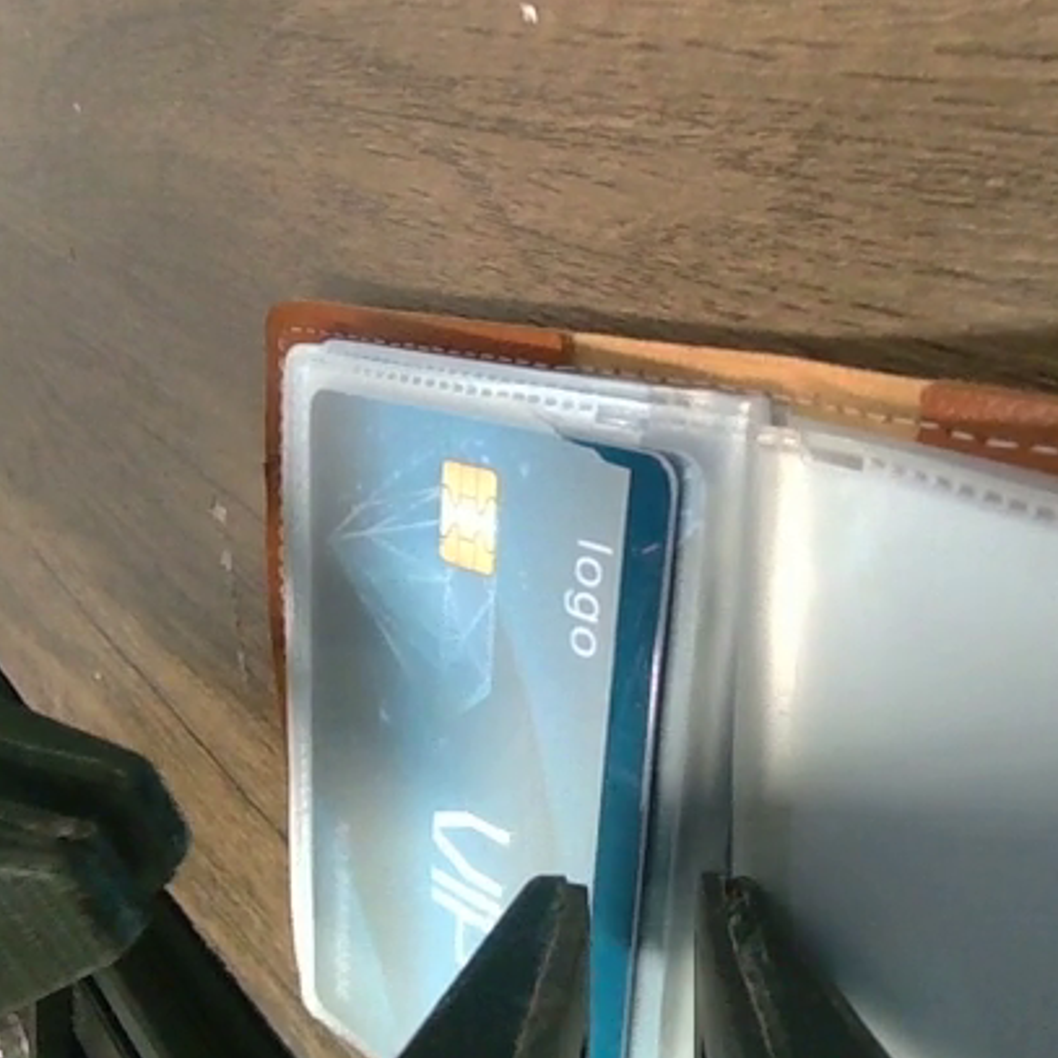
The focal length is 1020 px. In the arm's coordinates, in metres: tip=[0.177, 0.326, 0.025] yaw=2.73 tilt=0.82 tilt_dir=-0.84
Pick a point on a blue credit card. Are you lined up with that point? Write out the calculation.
Blue credit card: at (490, 573)
Going straight down, the gripper lands at: (647, 936)
Error right in the picture ~ -0.020 m
Error up in the picture ~ 0.033 m
Picture right, in the arm's axes = (cos(yaw), sin(yaw)) = (cos(2.73), sin(2.73)) = (-0.916, 0.400)
Picture up, in the arm's axes = (-sin(yaw), cos(yaw)) = (-0.400, -0.916)
Move = error right * picture right + error up * picture up = -0.020 * (-0.916, 0.400) + 0.033 * (-0.400, -0.916) = (0.005, -0.038) m
Goal = tip + move = (0.177, 0.326) + (0.005, -0.038) = (0.182, 0.288) m
Length of the move = sqrt(0.005**2 + (-0.038)**2) = 0.038 m
Lined up (within 0.02 m)? 0.038 >= 0.02, so no
